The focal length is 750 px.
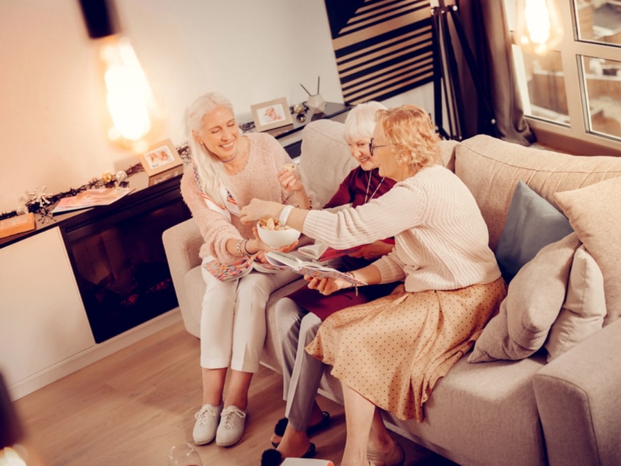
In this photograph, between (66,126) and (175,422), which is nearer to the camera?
(175,422)

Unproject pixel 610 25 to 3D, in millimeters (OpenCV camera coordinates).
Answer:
(1958, -1355, 4851)

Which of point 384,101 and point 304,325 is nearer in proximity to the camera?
point 304,325

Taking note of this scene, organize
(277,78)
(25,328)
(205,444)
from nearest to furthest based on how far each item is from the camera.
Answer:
(205,444) → (25,328) → (277,78)

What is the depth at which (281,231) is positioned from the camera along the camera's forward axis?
2585mm

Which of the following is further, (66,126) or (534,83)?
(534,83)

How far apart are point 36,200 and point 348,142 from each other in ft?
5.83

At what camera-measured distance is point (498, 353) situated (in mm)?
2080

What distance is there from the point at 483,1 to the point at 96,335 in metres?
3.02

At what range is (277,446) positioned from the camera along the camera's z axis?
2.73 metres

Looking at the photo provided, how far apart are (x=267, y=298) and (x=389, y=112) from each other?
3.18ft

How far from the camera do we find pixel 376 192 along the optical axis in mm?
2725

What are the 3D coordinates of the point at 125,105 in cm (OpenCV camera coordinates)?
(-96, -66, 391)

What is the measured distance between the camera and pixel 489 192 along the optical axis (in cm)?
254

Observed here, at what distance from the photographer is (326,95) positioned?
15.4 ft

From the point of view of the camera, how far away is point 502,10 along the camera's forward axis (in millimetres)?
4649

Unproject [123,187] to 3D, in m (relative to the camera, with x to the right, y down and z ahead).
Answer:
(-0.93, -0.23, 3.76)

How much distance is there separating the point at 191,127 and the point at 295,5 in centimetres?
182

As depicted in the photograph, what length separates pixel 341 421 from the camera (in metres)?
2.80

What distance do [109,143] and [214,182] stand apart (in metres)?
1.21

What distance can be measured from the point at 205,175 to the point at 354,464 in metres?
1.29

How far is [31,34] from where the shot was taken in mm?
3649

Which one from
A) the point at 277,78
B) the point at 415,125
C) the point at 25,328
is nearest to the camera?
the point at 415,125
